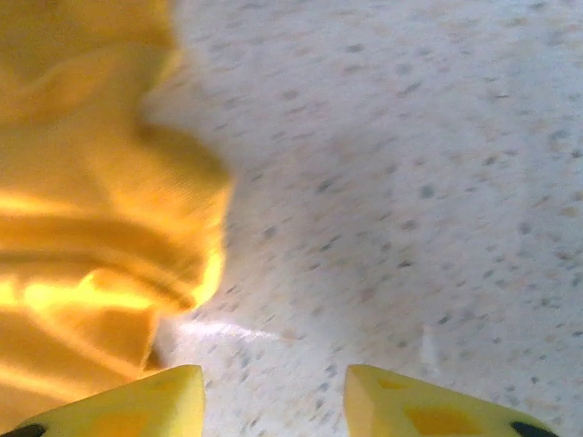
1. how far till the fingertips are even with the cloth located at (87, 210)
Looks like 1.8 inches.
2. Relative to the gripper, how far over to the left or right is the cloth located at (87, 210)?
It comes to 2.3 inches left.
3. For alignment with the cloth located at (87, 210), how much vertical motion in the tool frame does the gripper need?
1.1 inches up.
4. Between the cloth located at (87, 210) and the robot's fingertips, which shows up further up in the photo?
In the photo, the cloth located at (87, 210) appears further up.
